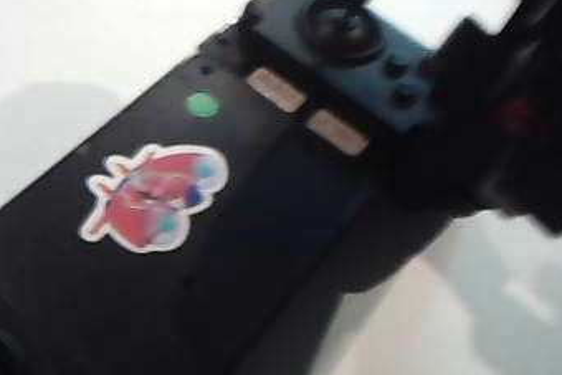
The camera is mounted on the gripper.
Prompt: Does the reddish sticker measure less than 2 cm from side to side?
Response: No

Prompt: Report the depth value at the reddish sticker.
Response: The z-distance from the camera to the reddish sticker is 21.8 cm.

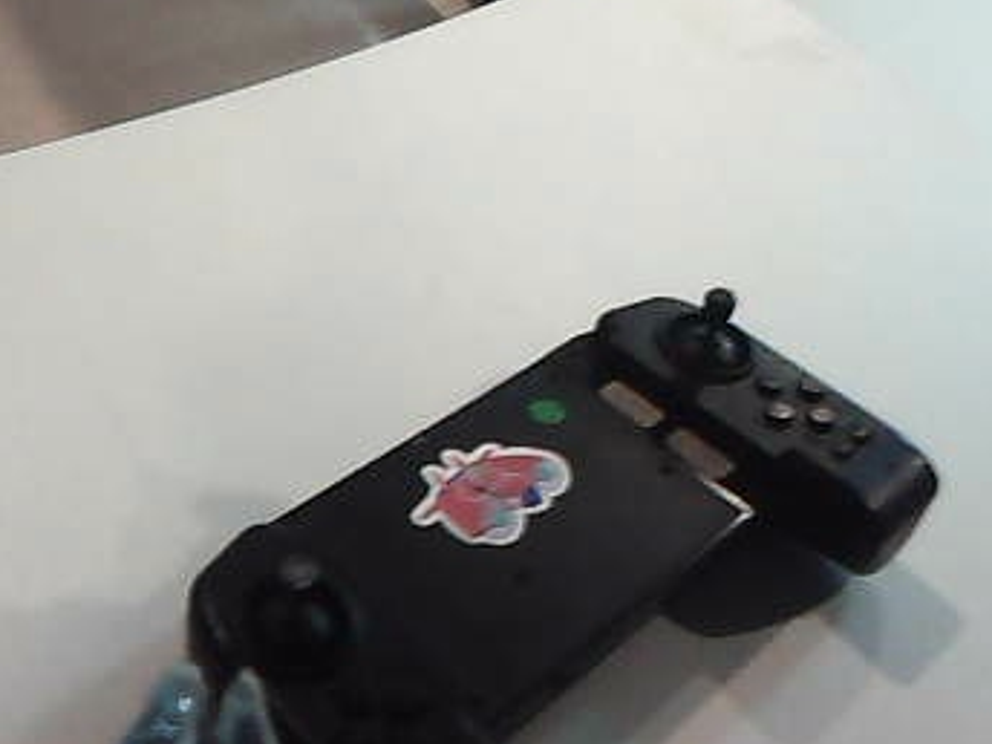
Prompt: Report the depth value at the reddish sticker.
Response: The z-distance from the camera to the reddish sticker is 36.1 cm.

